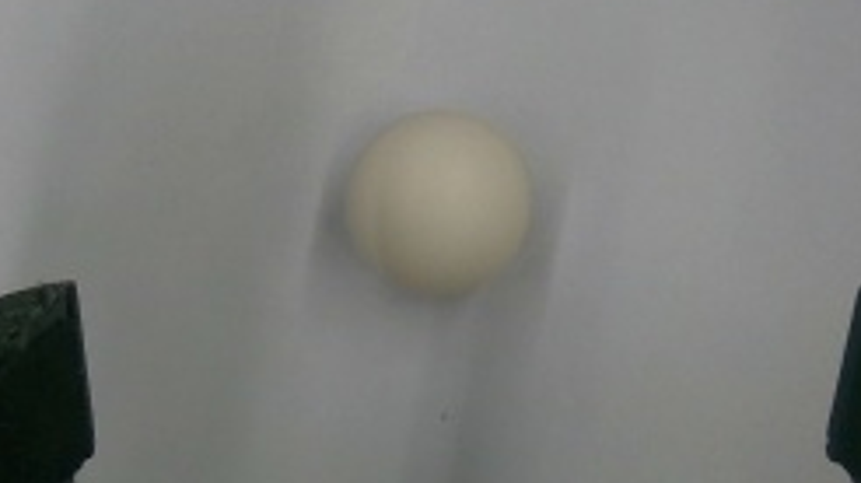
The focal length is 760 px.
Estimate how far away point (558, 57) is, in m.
0.192
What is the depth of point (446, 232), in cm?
15.5
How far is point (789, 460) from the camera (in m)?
0.175
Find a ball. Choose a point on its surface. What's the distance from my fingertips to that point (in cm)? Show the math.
Where the fingertips would meet: at (456, 309), depth ≈ 11.4 cm
Ball: at (439, 204), depth ≈ 15.3 cm
Ahead = object depth - fingertip depth = 15.3 - 11.4 = 3.9 cm
Right of the fingertips ≈ 0.0 cm
Down from the fingertips ≈ -1.8 cm
Straight-line distance = √(ahead² + right² + down²) = √(3.9² + 0.0² + (-1.8)²) = 4.3 cm
